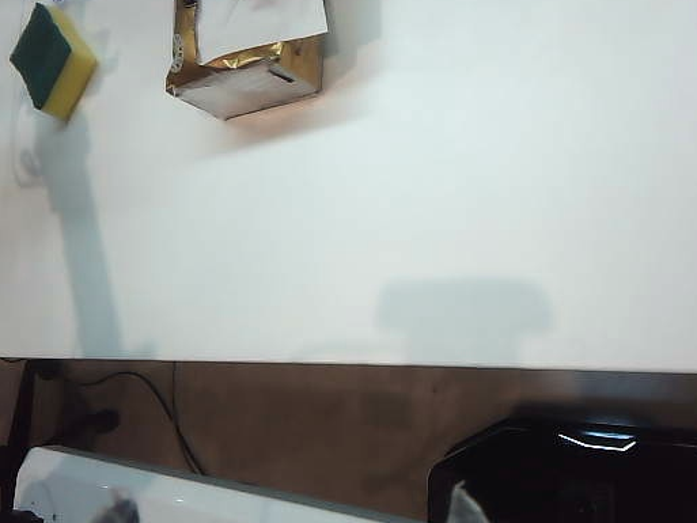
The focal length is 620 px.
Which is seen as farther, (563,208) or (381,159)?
(381,159)

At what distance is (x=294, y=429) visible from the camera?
1326 millimetres

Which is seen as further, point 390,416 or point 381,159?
point 390,416

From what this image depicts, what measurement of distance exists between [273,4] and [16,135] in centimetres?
44.8

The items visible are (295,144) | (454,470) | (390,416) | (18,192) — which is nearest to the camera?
(295,144)

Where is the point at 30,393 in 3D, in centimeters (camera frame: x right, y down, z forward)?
(-98.0, 40.7, 192.6)

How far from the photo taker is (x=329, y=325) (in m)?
0.38

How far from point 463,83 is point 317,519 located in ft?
0.89

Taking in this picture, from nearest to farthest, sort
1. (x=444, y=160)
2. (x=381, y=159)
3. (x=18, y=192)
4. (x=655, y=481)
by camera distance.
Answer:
(x=444, y=160) → (x=381, y=159) → (x=18, y=192) → (x=655, y=481)

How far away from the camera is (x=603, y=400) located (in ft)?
3.14

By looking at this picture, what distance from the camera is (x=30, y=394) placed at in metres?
1.92

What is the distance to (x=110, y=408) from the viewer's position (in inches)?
68.66

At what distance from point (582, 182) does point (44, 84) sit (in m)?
0.52

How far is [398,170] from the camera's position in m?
0.36

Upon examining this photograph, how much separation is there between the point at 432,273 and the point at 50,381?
6.279 ft

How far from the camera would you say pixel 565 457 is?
0.94 m

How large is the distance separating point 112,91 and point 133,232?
14.5 centimetres

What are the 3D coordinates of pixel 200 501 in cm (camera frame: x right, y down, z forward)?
(-10.4, 16.9, 43.8)

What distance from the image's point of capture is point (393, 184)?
366 millimetres

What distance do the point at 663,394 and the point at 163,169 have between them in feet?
2.56

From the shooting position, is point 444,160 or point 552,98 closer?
point 552,98

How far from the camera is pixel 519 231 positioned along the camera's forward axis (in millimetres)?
313

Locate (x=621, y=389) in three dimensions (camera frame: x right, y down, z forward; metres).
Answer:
(0.417, 0.195, 0.943)
